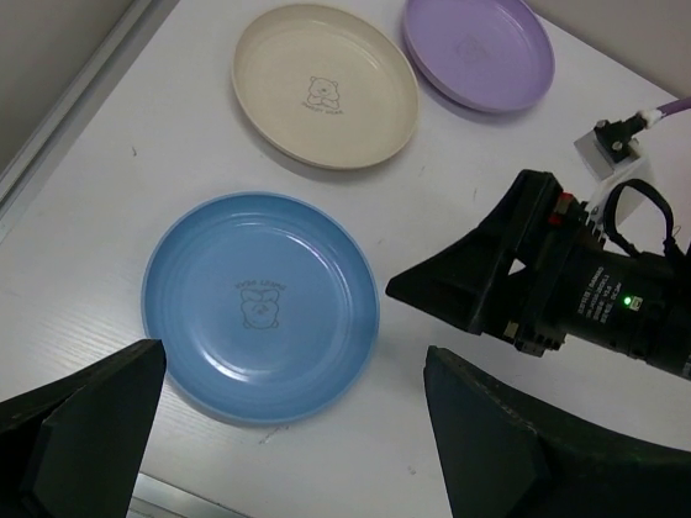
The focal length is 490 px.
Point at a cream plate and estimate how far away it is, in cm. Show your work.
Location: (326, 86)
Endpoints: (242, 37), (409, 137)
Span in pixels = sqrt((409 - 242)**2 + (137 - 37)**2) = 195 px
True span ~ 19.7 cm
Distance = focal length * true span / span in pixels = 490 * 19.7 / 195 = 49.5 cm
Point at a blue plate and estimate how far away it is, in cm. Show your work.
Location: (259, 301)
Endpoints: (205, 203), (318, 411)
Span in pixels = sqrt((318 - 205)**2 + (411 - 203)**2) = 237 px
True span ~ 19.6 cm
Distance = focal length * true span / span in pixels = 490 * 19.6 / 237 = 40.5 cm
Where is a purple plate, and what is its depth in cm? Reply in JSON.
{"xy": [481, 49], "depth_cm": 58.4}
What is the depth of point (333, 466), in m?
0.400
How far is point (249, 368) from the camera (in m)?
0.399
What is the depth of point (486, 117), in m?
0.558
